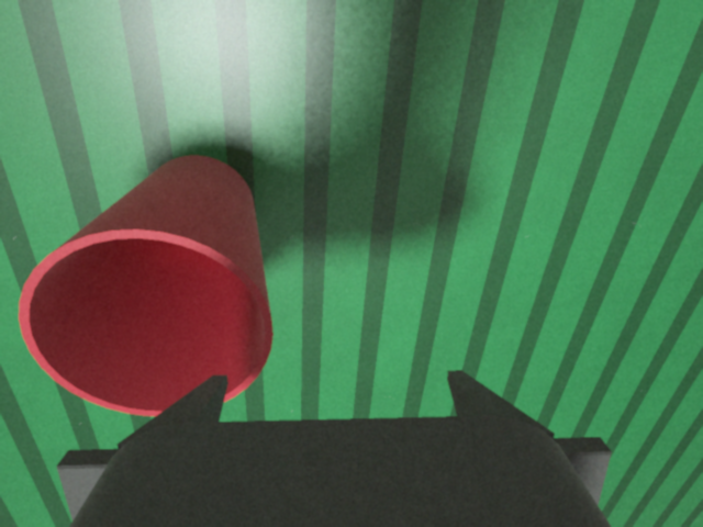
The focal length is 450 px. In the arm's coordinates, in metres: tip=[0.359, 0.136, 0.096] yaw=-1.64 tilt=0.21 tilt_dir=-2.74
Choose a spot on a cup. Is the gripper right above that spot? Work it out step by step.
Cup: pixel (155, 293)
Where the gripper would land: (314, 213)
Gap right in the picture: about -0.084 m
Gap up in the picture: about -0.017 m
Picture right, in the arm's axes = (cos(yaw), sin(yaw)) = (cos(-1.64), sin(-1.64)) = (-0.069, -0.998)
Picture up, in the arm's axes = (-sin(yaw), cos(yaw)) = (0.998, -0.069)
Move = gap right * picture right + gap up * picture up = -0.084 * (-0.069, -0.998) + (-0.017) * (0.998, -0.069) = (-0.011, 0.085) m
Goal = tip + move = (0.359, 0.136) + (-0.011, 0.085) = (0.348, 0.221) m
Length of the move = sqrt((-0.011)^2 + 0.085^2) = 0.086 m
Lined up (within 0.02 m)? 0.086 >= 0.02, so no
